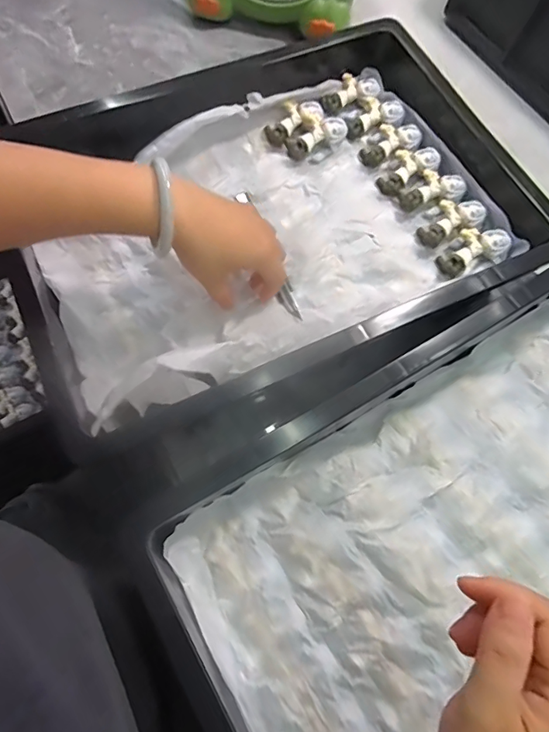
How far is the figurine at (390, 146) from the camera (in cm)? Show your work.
Edge pixels: (358, 157), (419, 128)
Real span ≈ 7.0 cm
Span in the image = √((419 − 358)² + (157 − 128)²) = 68 px
Focal length ≈ 450 px
Depth = focal length × real span ÷ span in the image = 450 × 7.0 ÷ 68 = 46.3 cm
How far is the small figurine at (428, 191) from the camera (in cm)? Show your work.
Edge pixels: (397, 201), (466, 184)
Real span ≈ 7.0 cm
Span in the image = √((466 − 397)² + (201 − 184)²) = 71 px
Depth = focal length × real span ÷ span in the image = 450 × 7.0 ÷ 71 = 44.4 cm
